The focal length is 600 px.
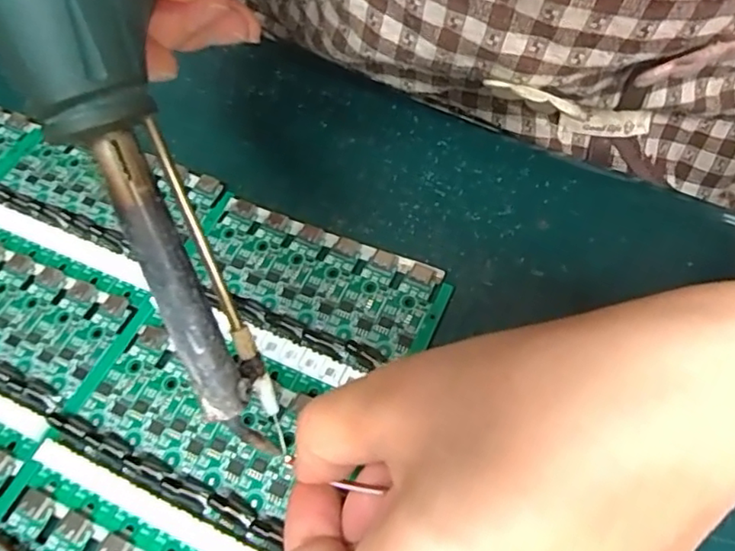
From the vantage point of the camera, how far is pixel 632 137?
0.861 feet

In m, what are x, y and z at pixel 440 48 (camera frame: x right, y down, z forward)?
(0.024, -0.076, 0.198)

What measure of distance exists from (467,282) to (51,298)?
0.162m

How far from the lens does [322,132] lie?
0.272 m

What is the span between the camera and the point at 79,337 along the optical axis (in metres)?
0.226

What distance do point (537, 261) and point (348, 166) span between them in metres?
0.091

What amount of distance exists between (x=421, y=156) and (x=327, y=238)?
2.24 inches

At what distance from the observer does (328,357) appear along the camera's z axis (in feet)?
0.690

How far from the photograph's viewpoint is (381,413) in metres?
0.145

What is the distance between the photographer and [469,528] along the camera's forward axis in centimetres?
11.7

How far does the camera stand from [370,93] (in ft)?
0.912

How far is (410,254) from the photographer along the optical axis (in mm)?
237

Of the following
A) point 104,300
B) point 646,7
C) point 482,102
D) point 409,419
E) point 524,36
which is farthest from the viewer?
point 482,102

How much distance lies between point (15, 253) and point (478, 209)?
190mm

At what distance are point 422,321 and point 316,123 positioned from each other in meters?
0.112

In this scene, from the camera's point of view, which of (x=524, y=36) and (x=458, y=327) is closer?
(x=524, y=36)

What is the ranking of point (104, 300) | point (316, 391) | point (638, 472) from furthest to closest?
point (104, 300) → point (316, 391) → point (638, 472)

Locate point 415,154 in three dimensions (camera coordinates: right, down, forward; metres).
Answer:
(0.021, -0.053, 0.260)

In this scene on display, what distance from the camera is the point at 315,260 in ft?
0.778

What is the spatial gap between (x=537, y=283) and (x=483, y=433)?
4.53 inches

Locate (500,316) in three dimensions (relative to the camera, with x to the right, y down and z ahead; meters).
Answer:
(0.050, 0.015, 0.221)

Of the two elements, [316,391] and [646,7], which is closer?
[646,7]

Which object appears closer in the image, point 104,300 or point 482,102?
point 104,300
